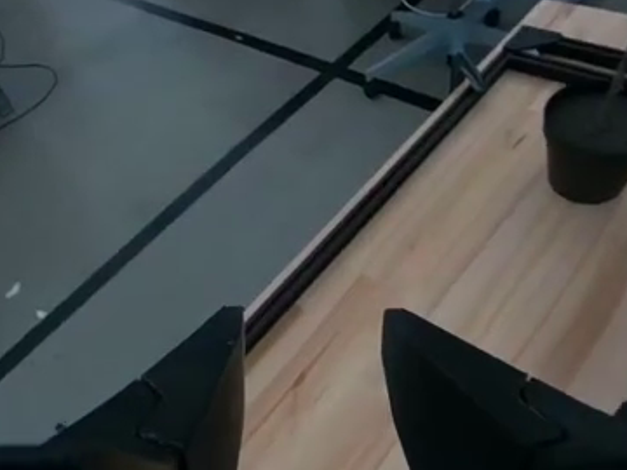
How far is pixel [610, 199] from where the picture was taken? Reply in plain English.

Seen from the camera, pixel [610, 199] lies at a depth of 67.8 cm.

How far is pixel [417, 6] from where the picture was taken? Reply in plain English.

Seen from the camera, pixel [417, 6] lies at a depth of 258.7 cm.

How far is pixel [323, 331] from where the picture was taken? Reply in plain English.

Seen from the camera, pixel [323, 331] lies at a depth of 62.2 cm.

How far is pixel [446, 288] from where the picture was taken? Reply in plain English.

Seen from the camera, pixel [446, 288] lies at a depth of 63.8 cm.

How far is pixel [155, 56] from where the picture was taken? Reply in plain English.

Seen from the camera, pixel [155, 56] lies at a depth of 261.1 cm.

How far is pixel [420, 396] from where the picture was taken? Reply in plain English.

Seen from the camera, pixel [420, 396] lies at a depth of 8.9 cm.

